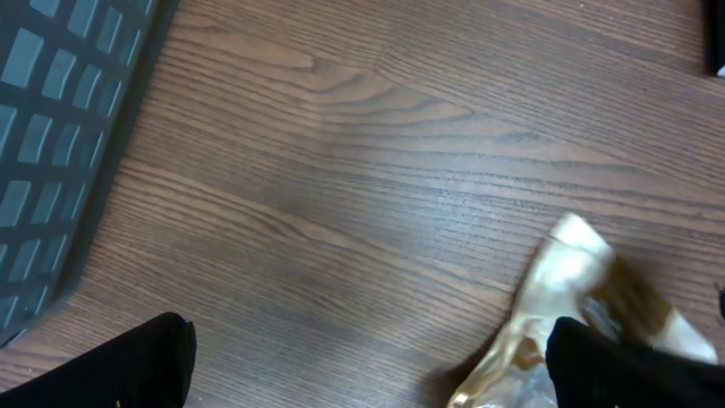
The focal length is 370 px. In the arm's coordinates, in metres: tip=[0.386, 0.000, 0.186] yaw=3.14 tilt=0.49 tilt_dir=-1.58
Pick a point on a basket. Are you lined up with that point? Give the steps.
Basket: pixel (57, 113)
Where the gripper would land: (361, 256)
Gap right in the image ≈ -0.167 m
Gap up in the image ≈ 0.086 m
Image right, in the arm's axes = (cos(yaw), sin(yaw)) = (cos(3.14), sin(3.14)) = (-1.000, 0.002)
Image up, in the arm's axes = (-sin(yaw), cos(yaw)) = (-0.002, -1.000)
Move = gap right × image right + gap up × image up = -0.167 × (-1.000, 0.002) + 0.086 × (-0.002, -1.000) = (0.167, -0.086) m
New position = tip + move = (0.386, 0.000) + (0.167, -0.086) = (0.553, -0.086) m
Distance to move = √(0.167² + (-0.086)²) = 0.188 m
Lined up (within 0.02 m)? 0.188 ≥ 0.02, so no
